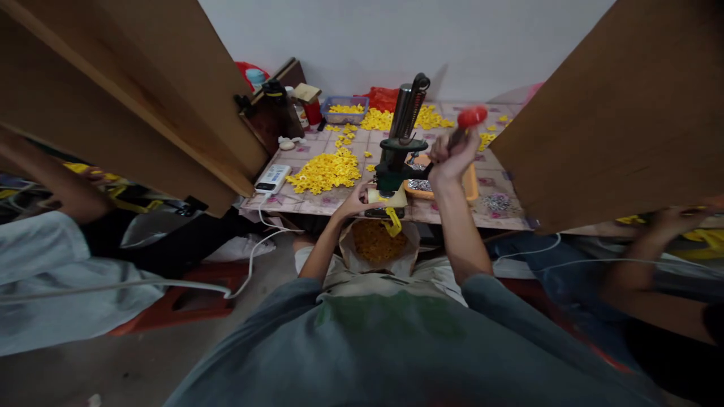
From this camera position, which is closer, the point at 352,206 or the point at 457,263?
the point at 457,263

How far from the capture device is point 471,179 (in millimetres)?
528

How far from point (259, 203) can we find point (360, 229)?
23.12 inches

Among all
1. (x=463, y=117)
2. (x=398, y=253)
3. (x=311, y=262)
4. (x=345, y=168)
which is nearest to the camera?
(x=463, y=117)

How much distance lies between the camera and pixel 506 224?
0.52 m

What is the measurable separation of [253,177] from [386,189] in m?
0.49

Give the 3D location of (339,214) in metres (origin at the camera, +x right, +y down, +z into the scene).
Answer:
(-0.051, 0.047, 0.473)

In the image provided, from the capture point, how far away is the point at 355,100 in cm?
90.6

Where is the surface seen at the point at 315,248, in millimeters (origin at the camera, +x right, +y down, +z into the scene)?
(-108, 160, 443)

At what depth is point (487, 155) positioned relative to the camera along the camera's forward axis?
0.69 m

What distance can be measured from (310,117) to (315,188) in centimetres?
49.9

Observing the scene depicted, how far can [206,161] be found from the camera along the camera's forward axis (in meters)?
0.42

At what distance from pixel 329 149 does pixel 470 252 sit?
0.66 metres

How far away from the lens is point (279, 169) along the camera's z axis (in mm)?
614

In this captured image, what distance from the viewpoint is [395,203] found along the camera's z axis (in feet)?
1.59

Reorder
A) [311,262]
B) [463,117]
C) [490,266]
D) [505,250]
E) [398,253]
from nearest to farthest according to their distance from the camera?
[463,117] < [490,266] < [311,262] < [505,250] < [398,253]

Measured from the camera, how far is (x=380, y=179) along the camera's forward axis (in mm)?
396

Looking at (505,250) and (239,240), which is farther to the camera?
(239,240)

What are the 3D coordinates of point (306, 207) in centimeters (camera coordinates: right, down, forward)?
(-16.1, 2.7, 55.0)

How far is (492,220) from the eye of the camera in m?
0.53

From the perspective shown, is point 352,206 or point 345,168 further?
point 345,168

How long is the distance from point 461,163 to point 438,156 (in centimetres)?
5.2

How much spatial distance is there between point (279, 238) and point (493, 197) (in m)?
1.24
